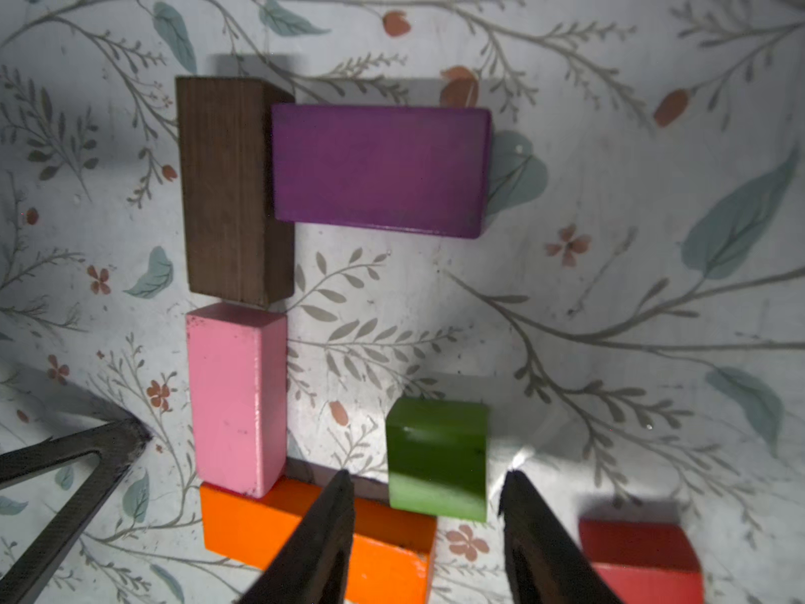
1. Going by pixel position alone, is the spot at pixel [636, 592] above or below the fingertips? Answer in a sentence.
The spot at pixel [636, 592] appears below the fingertips in the photo.
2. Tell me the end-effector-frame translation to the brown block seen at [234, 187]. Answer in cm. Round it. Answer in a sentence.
The hand-frame displacement from the fingertips to the brown block seen at [234, 187] is 6 centimetres left, 7 centimetres up and 4 centimetres forward.
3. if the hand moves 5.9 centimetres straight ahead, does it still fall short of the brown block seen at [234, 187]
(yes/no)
No
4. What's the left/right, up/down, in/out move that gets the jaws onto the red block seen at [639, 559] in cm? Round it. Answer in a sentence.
Getting the fingertips onto the red block seen at [639, 559] requires moving 6 centimetres right, 2 centimetres down and 1 centimetre back.
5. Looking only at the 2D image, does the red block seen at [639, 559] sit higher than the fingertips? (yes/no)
No.
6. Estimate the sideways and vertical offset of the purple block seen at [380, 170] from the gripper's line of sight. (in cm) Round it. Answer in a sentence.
To point right at the purple block seen at [380, 170], I need to shift 1 centimetre left and 8 centimetres up.
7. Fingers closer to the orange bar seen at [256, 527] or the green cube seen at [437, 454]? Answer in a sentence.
Of the green cube seen at [437, 454] and the orange bar seen at [256, 527], the manipulator's fingertips sit nearer to the green cube.
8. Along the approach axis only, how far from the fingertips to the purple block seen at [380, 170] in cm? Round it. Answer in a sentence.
The axial distance from the jaws to the purple block seen at [380, 170] is 3 centimetres.
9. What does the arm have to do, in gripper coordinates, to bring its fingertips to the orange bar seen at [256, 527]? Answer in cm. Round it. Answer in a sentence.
In the end effector's own frame, reaching the orange bar seen at [256, 527] takes a move of 6 centimetres left, 4 centimetres down and 1 centimetre forward.
